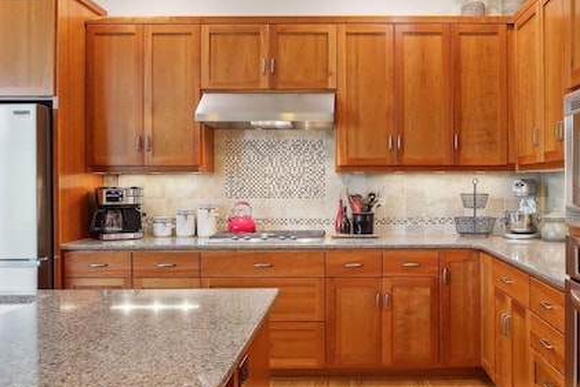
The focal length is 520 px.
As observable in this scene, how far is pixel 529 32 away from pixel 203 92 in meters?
2.17

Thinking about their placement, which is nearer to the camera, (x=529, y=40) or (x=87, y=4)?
(x=529, y=40)

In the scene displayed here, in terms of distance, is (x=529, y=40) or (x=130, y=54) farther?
(x=130, y=54)

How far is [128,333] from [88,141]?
8.88 feet

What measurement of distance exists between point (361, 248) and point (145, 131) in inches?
67.0

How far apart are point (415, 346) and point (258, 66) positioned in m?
2.12

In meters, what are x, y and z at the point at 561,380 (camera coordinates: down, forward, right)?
(0.72, 1.92, 1.05)

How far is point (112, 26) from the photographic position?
371 cm

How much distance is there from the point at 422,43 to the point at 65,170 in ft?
8.14

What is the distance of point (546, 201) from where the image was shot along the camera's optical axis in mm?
3509

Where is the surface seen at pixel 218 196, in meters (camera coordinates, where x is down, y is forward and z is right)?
(0.02, 3.99, -0.53)

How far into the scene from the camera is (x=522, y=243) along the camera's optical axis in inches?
125

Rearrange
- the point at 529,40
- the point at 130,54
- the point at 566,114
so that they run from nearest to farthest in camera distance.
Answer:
1. the point at 566,114
2. the point at 529,40
3. the point at 130,54

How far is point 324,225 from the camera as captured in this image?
3.90 m

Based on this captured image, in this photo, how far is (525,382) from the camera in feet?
7.76

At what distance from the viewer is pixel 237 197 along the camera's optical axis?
3.97 meters

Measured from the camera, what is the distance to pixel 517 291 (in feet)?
8.14

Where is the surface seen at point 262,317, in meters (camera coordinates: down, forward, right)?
(0.35, 1.50, -0.08)

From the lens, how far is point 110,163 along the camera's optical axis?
12.3 ft

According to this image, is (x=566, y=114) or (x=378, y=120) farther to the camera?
(x=378, y=120)

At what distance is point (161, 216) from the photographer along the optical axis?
3.99 metres

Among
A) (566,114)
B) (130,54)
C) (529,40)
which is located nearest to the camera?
(566,114)

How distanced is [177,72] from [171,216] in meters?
1.06
